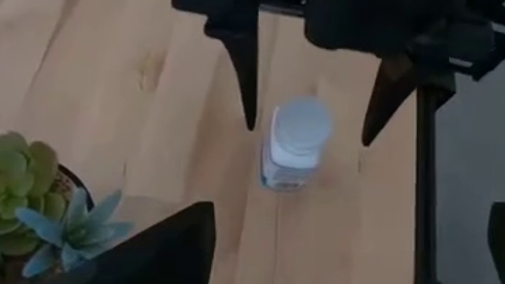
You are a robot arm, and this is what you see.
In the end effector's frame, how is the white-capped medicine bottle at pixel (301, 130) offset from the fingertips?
Left by 2.2 cm, down by 4.1 cm and forward by 20.5 cm
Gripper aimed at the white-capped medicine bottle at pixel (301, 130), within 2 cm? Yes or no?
No
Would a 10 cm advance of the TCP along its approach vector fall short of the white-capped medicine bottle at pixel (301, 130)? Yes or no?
Yes
